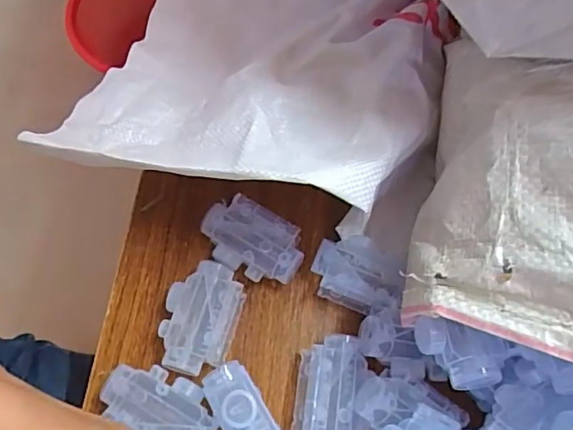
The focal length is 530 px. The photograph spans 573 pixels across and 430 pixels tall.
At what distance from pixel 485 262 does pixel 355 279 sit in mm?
104

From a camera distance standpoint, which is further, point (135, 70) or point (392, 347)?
point (135, 70)

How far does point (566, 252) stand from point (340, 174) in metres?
0.113

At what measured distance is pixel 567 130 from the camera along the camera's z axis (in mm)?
248

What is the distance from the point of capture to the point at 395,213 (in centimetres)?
40.6

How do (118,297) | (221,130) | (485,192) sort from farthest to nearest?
(118,297) > (221,130) > (485,192)

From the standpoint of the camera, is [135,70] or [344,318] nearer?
[344,318]

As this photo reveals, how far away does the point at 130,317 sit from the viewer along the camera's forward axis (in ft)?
1.162

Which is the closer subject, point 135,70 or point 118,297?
point 118,297

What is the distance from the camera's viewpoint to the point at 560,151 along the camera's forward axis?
0.807 feet

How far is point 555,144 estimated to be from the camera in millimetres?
249

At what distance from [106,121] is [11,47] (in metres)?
1.166

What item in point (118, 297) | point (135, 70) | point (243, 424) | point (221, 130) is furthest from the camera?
point (135, 70)

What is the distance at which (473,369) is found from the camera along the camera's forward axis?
259 millimetres

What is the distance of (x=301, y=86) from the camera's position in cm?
34.3

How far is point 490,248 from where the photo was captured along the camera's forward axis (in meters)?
0.254

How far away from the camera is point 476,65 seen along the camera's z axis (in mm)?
309

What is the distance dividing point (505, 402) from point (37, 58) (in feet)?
4.501

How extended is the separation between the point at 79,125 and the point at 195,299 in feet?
0.486

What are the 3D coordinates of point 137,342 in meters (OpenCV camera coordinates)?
(-0.097, 0.084, 0.347)

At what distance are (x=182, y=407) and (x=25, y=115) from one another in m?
1.186

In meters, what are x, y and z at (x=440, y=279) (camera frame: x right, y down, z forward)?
(0.077, 0.032, 0.267)

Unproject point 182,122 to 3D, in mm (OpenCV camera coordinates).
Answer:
(-73, -65, 371)
